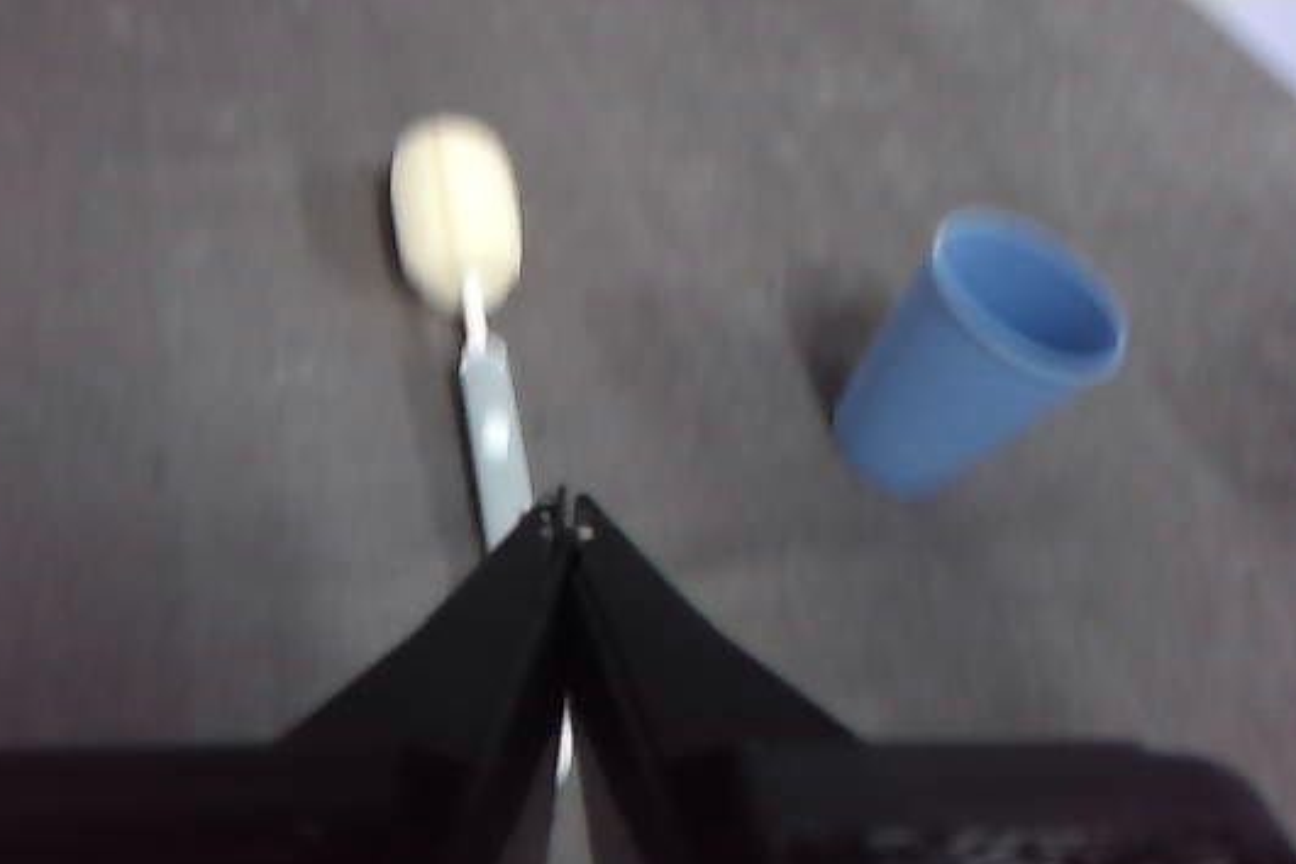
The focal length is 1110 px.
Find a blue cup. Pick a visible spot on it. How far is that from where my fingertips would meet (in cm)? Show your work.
Where the fingertips would meet: pixel (564, 532), depth: about 13.3 cm
Blue cup: pixel (994, 342), depth: about 40.5 cm
Forward = object depth - fingertip depth = 40.5 - 13.3 = 27.2 cm
Right of the fingertips: about 15.6 cm
Down from the fingertips: about -1.4 cm
Total distance = sqrt(forward^2 + right^2 + down^2) = sqrt(27.2^2 + 15.6^2 + (-1.4)^2) = 31.4 cm
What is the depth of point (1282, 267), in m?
0.748
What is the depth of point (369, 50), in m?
0.592
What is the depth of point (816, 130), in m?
0.685
